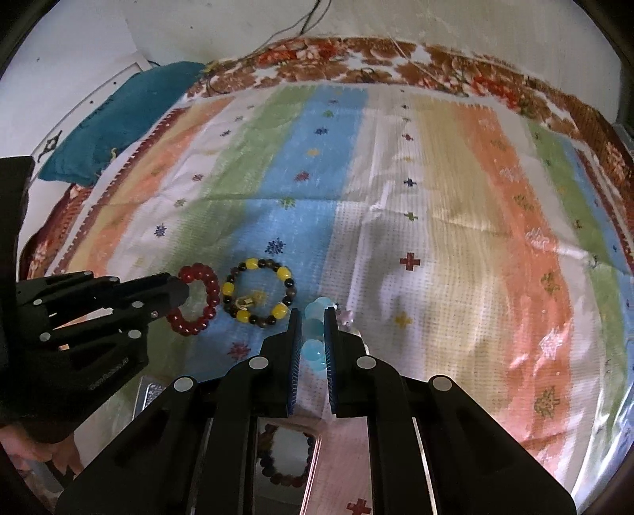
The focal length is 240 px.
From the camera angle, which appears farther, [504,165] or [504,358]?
[504,165]

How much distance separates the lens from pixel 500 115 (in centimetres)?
36.6

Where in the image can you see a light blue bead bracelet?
(313, 329)

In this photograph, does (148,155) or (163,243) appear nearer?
(163,243)

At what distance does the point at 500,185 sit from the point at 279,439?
1.346 feet

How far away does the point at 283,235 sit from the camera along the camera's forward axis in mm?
272

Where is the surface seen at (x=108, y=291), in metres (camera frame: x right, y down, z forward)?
(-0.133, 0.021, 0.113)

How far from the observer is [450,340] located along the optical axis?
7.40 inches

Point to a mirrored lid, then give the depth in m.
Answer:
(285, 452), 0.153 m

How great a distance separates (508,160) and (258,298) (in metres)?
0.450

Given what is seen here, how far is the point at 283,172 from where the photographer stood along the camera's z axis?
327mm

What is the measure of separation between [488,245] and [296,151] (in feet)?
0.969

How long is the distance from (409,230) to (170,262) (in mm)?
289

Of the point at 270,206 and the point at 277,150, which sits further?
the point at 277,150

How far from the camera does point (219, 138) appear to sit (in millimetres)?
408

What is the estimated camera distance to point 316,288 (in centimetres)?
23.2

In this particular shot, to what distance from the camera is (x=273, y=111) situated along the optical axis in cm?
43.2

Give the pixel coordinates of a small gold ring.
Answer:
(245, 303)

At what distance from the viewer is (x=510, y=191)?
26.5 cm

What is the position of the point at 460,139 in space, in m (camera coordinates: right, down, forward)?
(0.247, -0.205, 0.329)
